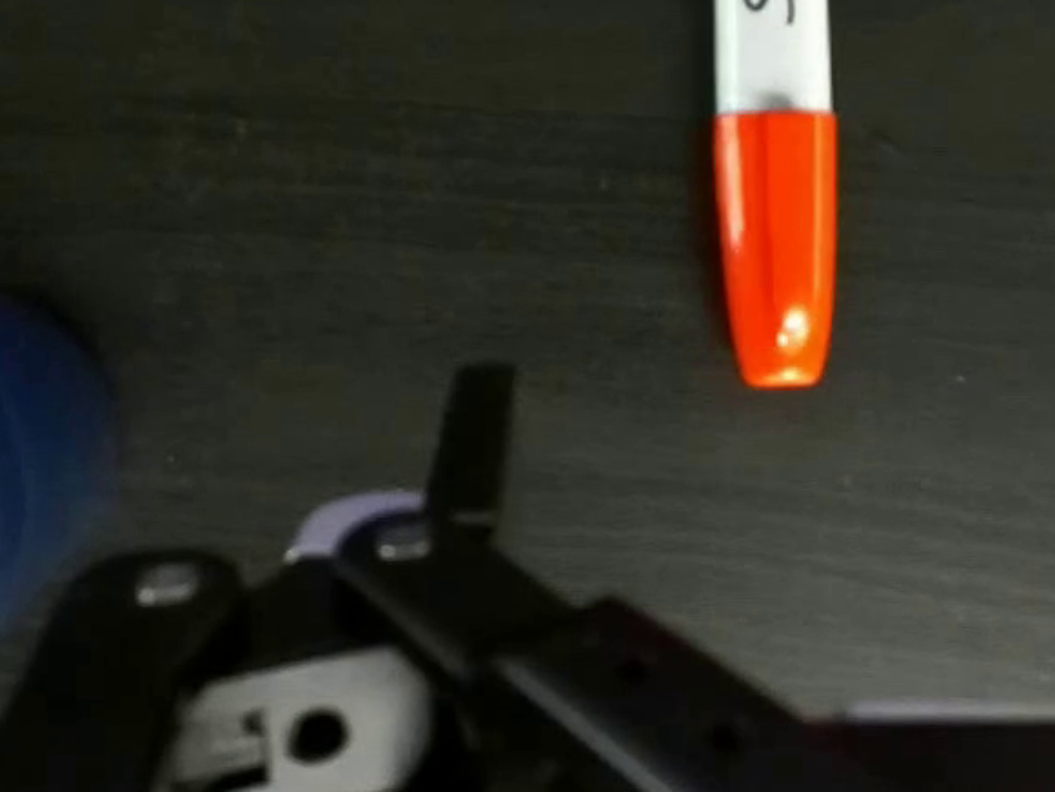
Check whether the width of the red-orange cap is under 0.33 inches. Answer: no
